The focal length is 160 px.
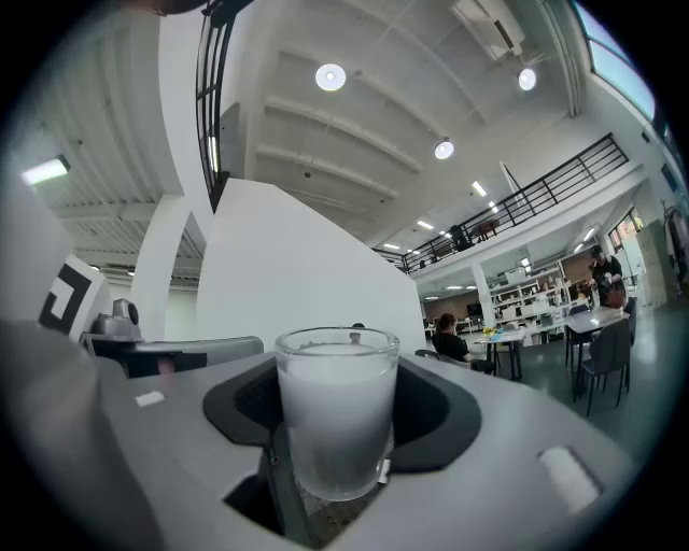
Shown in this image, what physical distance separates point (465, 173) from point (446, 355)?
4.873 meters

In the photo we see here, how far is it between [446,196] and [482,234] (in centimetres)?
156.9

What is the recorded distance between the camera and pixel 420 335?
9.369 feet

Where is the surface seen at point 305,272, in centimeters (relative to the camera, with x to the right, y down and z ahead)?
(-49.3, -2.9, 208.0)

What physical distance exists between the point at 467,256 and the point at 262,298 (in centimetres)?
450.8

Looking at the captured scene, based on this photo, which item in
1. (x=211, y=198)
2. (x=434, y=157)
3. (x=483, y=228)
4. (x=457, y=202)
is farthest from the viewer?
(x=457, y=202)

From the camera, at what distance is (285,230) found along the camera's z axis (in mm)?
2143

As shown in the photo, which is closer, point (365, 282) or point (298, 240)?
point (298, 240)

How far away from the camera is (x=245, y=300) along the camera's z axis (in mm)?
1636

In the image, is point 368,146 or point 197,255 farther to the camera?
point 368,146

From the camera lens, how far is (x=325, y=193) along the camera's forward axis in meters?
5.285

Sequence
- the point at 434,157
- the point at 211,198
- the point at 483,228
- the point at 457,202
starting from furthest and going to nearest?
1. the point at 457,202
2. the point at 434,157
3. the point at 483,228
4. the point at 211,198

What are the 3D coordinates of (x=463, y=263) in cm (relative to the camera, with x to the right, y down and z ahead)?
(309.6, -30.7, 360.1)

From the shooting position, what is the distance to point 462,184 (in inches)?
144.19

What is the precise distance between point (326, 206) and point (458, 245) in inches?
182.85

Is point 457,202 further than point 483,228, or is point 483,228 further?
point 457,202

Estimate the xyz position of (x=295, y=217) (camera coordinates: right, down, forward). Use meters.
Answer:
(-0.712, -0.860, 2.307)

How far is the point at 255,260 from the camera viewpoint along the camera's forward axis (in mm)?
1817

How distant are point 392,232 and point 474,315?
5.236m

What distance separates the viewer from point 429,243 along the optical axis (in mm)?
4742

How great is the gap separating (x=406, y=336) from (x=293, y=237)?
2465mm

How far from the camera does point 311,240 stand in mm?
2302

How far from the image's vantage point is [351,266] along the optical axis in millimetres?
2507
